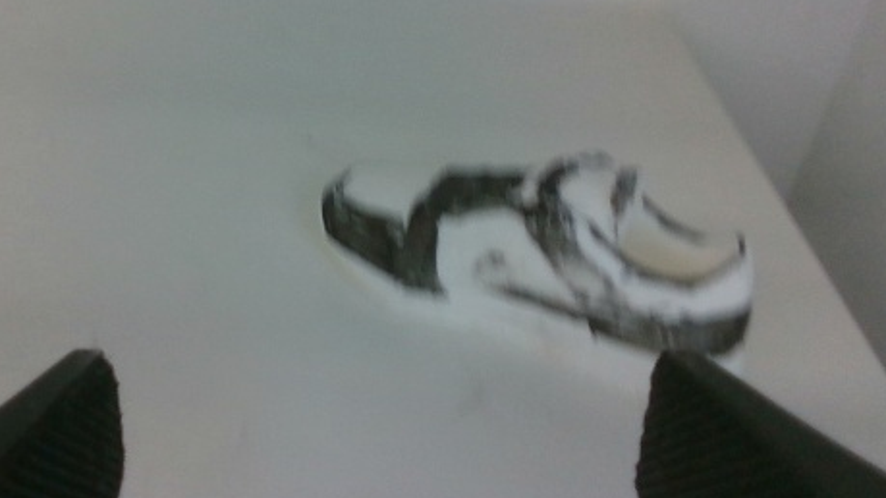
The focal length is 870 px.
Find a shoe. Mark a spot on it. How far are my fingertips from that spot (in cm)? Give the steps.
Where the fingertips would meet: at (380, 415), depth: about 11.9 cm
Shoe: at (553, 236), depth: about 29.0 cm
Forward = object depth - fingertip depth = 29.0 - 11.9 = 17.1 cm
Right of the fingertips: about 6.8 cm
Down from the fingertips: about -1.3 cm
Total distance = sqrt(forward^2 + right^2 + down^2) = sqrt(17.1^2 + 6.8^2 + (-1.3)^2) = 18.4 cm
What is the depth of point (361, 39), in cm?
56.5
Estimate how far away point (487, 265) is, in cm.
31.3
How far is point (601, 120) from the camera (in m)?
0.49
